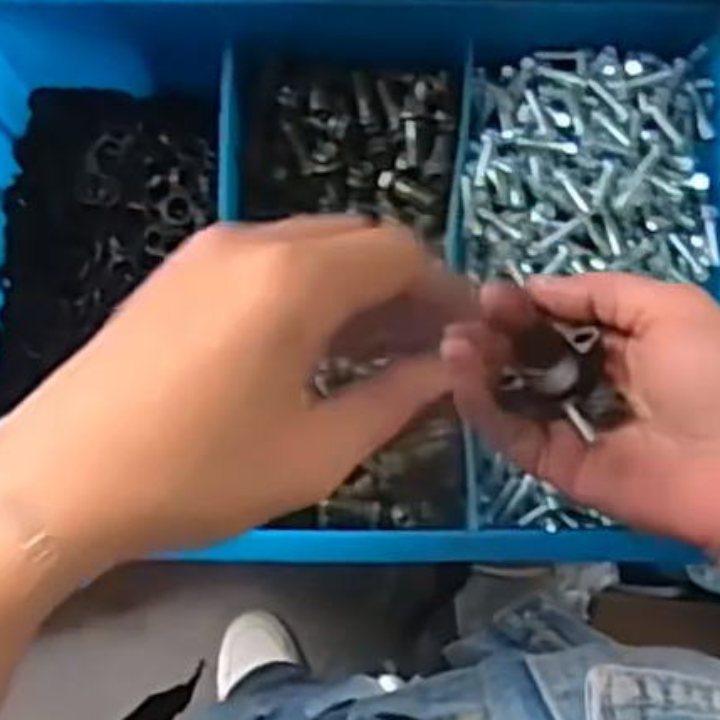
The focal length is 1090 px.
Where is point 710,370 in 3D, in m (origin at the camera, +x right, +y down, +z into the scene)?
(0.117, 0.003, 0.361)

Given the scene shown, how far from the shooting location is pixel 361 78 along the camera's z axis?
0.500 meters

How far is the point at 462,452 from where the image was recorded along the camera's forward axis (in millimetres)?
449

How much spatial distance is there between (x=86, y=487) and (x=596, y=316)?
0.205m

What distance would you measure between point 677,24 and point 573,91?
0.055 m

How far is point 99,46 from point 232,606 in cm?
104.2

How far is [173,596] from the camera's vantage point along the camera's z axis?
1458 millimetres

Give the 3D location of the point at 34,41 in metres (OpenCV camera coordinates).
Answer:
(-0.147, -0.144, 0.497)

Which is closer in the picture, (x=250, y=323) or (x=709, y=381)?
(x=250, y=323)

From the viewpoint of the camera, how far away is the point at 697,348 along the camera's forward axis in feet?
1.194

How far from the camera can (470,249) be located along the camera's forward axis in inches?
18.78

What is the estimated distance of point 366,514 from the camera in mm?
450

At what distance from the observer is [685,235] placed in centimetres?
46.7

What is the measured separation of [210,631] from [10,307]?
38.99 inches

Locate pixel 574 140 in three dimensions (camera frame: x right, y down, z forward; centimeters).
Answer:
(9.4, -9.6, 47.4)

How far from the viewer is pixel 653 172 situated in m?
0.464

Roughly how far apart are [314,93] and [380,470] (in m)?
0.175

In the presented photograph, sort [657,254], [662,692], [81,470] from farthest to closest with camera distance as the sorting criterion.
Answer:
[657,254]
[81,470]
[662,692]

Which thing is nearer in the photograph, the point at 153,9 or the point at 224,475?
the point at 224,475

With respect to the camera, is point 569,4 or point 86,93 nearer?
point 569,4

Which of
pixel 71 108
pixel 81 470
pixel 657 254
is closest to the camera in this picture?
pixel 81 470

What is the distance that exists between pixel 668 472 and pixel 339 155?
0.214 meters

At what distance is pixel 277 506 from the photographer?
286 mm
